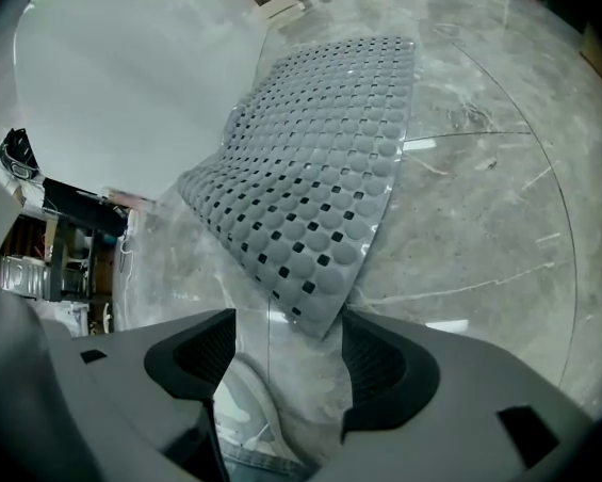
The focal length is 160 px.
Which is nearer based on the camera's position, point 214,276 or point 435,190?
point 435,190

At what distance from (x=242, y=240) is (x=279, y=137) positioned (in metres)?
0.20

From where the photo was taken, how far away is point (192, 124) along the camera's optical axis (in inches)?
10.17

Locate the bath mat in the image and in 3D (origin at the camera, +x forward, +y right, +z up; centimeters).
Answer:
(313, 160), at (21.1, 1.9, 11.3)

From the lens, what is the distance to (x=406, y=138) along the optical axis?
0.16 m

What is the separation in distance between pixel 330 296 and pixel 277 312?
0.10 metres

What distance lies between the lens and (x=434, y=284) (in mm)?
133

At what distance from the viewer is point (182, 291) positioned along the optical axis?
1.060 ft

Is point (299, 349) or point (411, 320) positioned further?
point (299, 349)

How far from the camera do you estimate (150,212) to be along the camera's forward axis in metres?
0.57

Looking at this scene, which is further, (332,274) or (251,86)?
(251,86)

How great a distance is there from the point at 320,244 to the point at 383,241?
67mm

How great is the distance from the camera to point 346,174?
188 mm

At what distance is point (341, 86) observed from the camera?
0.21 metres

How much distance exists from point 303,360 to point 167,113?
499 millimetres

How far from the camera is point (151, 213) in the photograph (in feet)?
1.83

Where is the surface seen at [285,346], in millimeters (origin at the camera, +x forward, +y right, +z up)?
(191, -19, -137)

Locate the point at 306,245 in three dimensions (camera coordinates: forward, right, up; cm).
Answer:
(16.2, 0.5, -0.5)
